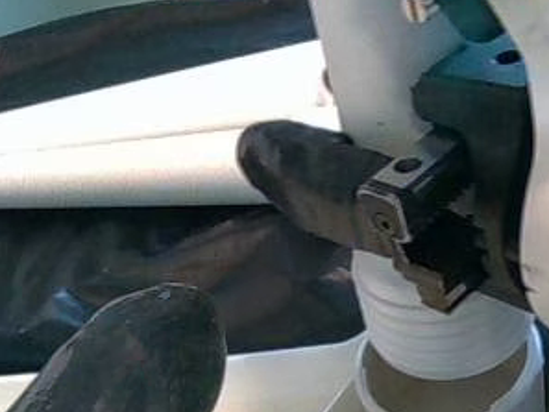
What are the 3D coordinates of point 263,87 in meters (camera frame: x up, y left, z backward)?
(0.060, 0.004, -0.384)

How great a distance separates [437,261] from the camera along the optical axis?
0.155 meters

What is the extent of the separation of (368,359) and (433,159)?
9.4cm

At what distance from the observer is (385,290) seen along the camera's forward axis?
0.200 meters

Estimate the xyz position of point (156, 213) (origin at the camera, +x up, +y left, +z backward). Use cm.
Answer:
(-0.4, 5.9, -39.9)

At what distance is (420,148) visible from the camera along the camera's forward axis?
0.154 m

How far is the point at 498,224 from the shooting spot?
149 millimetres

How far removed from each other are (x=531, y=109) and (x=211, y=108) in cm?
27.5

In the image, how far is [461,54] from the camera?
0.524 ft

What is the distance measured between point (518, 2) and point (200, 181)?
10.08 inches

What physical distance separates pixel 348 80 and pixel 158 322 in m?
0.099

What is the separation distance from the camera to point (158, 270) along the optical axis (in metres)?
0.352

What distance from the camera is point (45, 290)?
361 millimetres

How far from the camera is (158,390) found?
0.268ft

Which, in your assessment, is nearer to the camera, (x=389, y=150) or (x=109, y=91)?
(x=389, y=150)

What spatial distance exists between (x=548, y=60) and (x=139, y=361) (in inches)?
3.27

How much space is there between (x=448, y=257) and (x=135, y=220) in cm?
26.6

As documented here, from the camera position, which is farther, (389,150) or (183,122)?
(183,122)

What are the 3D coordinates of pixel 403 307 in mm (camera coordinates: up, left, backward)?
(-28, -36, -201)

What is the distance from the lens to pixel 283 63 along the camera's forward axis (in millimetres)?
392

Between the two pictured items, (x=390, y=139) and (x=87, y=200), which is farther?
(x=87, y=200)
